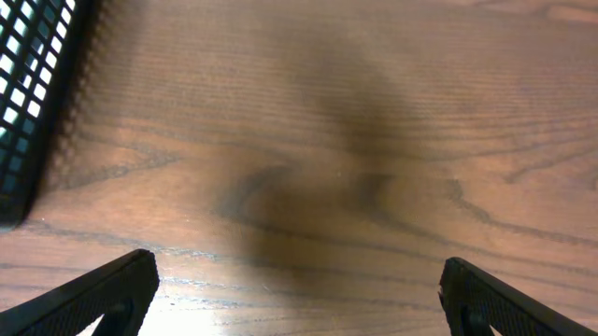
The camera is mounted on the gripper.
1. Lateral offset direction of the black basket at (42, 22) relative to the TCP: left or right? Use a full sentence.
To center on the black basket at (42, 22), the arm must translate left.
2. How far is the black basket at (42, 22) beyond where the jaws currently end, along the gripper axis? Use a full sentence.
Counting only the direction the gripper points, the black basket at (42, 22) is ahead of the jaw tips by 14.7 centimetres.
